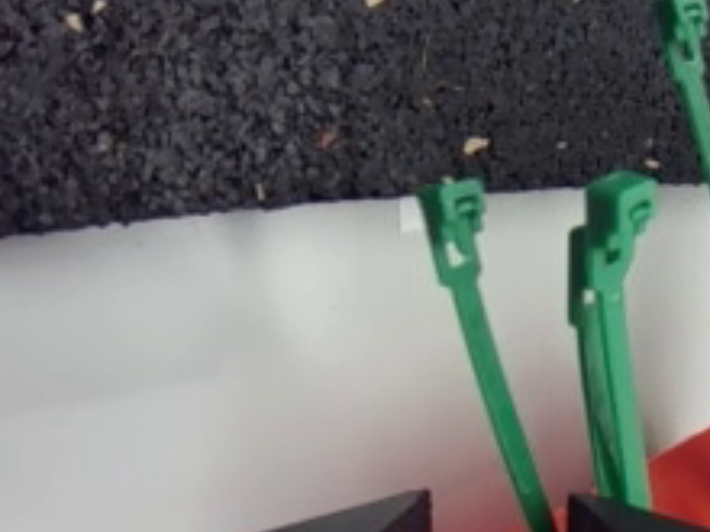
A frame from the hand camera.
In this picture, how far from the camera is pixel (543, 62)? No need to be exact.
Answer: Its depth is about 0.15 m.
Give the depth of pixel (608, 330) relative to the camera. No need to be exact.
Answer: About 0.09 m.
How far from pixel (91, 446) is pixel (608, 330)? No need to be exact.
Answer: Roughly 0.10 m in a straight line.
